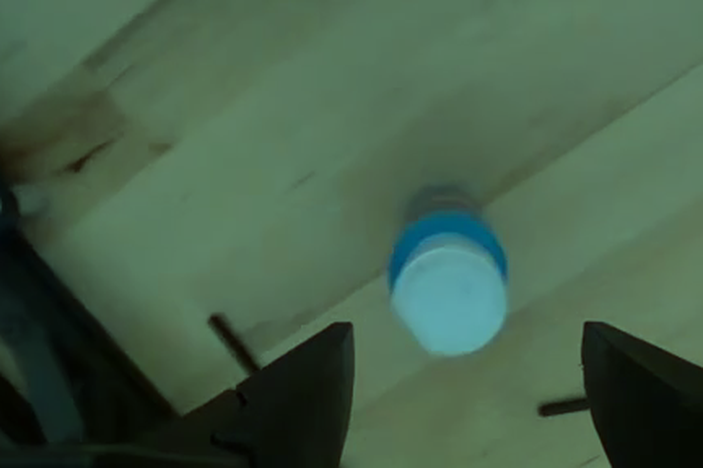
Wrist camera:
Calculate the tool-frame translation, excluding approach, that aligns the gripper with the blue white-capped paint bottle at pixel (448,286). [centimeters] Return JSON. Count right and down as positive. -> {"right_cm": -0.4, "down_cm": -0.7}
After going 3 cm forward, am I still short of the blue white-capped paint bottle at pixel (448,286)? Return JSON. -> {"estimate": false}
